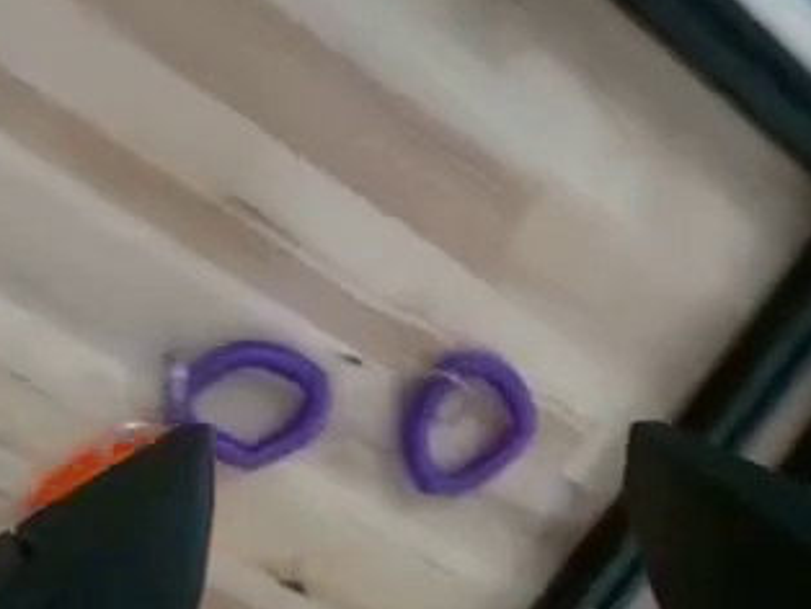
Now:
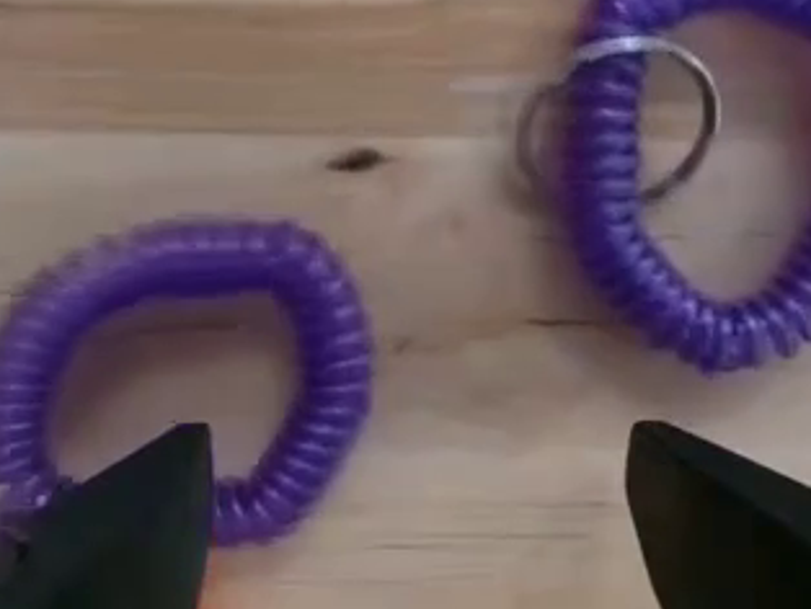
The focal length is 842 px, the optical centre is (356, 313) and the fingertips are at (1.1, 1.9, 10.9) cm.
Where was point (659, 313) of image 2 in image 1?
[418, 463]
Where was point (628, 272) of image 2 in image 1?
[415, 445]
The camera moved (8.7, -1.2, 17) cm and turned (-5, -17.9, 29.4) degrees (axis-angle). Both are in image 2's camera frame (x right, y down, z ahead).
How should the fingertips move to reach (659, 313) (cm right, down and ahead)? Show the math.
Same point in image 1: (418, 463)
Lens distortion: small
With the camera's turn undone = (418, 463) rotated by (5, 17.9, -29.4) degrees = (738, 277)
Disparity in x = 738 - 659 = 79 px
Pixels from centre = 738 - 356 = 382 px
Depth = (focal length · move right - pixels from centre · move ahead) / disparity = (842 · 8.7 - 382 · 17) / 79 = (7325.4 - 6494) / 79 = 831.4 / 79 = 10.5 cm
Right of the camera = (x - centre x) · depth / focal length = (659 - 356) · 10.5 / 842 = 3.8 cm
Down from the camera = (y - centre y) · depth / focal length = (313 - 313) · 10.5 / 842 = 0.0 cm
From the fingertips = (right, down, depth) - fingertips = (3.8, 0.0, 10.5) - (1.1, 1.9, 10.9) = (2.7, -1.9, -0.4) cm
Between the fingers? no
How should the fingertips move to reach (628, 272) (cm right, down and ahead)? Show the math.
Same point in image 1: (415, 445)
Lens distortion: small
With the camera's turn undone = (415, 445) rotated by (5, 17.9, -29.4) degrees = (726, 262)
Disparity in x = 726 - 628 = 98 px
Pixels from centre = 726 - 356 = 370 px
Depth = (focal length · move right - pixels from centre · move ahead) / disparity = (842 · 8.7 - 370 · 17) / 98 = (7325.4 - 6290) / 98 = 1035.4 / 98 = 10.6 cm
Right of the camera = (x - centre x) · depth / focal length = (628 - 356) · 10.6 / 842 = 3.4 cm
Down from the camera = (y - centre y) · depth / focal length = (272 - 313) · 10.6 / 842 = -0.5 cm
From the fingertips = (right, down, depth) - fingertips = (3.4, -0.5, 10.6) - (1.1, 1.9, 10.9) = (2.3, -2.4, -0.3) cm
Between the fingers? no
